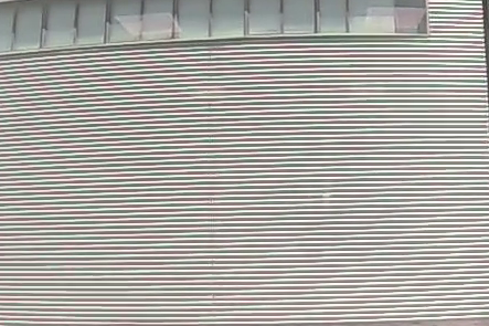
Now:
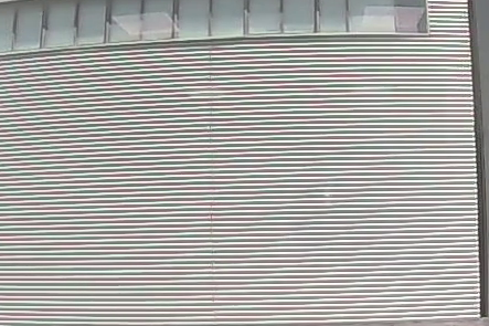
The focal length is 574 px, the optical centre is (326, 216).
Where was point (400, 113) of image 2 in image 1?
[403, 113]
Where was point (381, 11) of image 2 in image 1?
[381, 12]
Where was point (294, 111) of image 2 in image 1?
[306, 111]
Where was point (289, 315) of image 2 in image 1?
[303, 314]
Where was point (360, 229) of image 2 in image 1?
[373, 228]
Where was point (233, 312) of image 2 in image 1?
[247, 311]
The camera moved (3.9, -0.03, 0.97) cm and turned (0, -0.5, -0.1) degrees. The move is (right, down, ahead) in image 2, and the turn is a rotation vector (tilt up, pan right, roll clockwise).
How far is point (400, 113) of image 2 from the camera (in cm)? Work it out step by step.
Same point in image 1: (403, 113)
Lens distortion: small
With the camera's turn undone = (403, 113) rotated by (0, 0.5, 0.1) degrees = (408, 113)
Shift in x = 408 - 400 = 8 px, too small to triangulate
Estimated depth ≈ 122.1 cm
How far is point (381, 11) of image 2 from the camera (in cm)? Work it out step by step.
Same point in image 1: (381, 12)
Lens distortion: too large to triangulate
Estimated depth ≈ 122.3 cm
